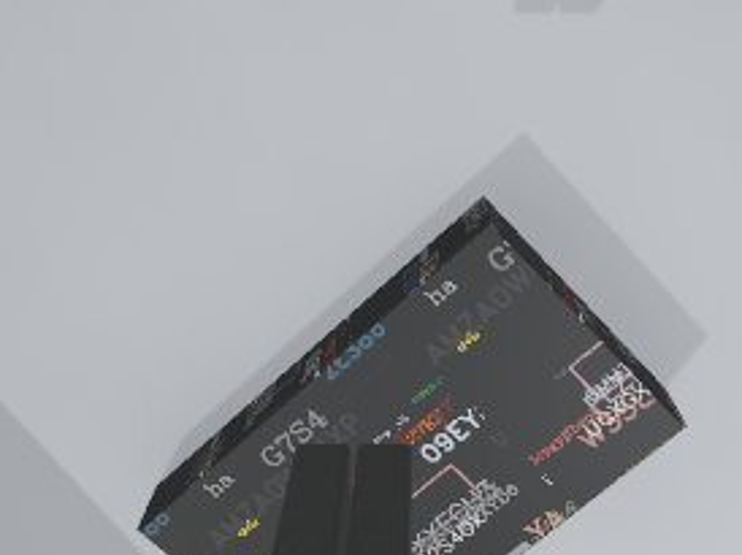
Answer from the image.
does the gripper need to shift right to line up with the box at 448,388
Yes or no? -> yes
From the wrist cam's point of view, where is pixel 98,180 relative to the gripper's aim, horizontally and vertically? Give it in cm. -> 6.6 left / 2.3 up
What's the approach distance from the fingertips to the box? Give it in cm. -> 6.9
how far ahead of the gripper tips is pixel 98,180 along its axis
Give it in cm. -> 9.0
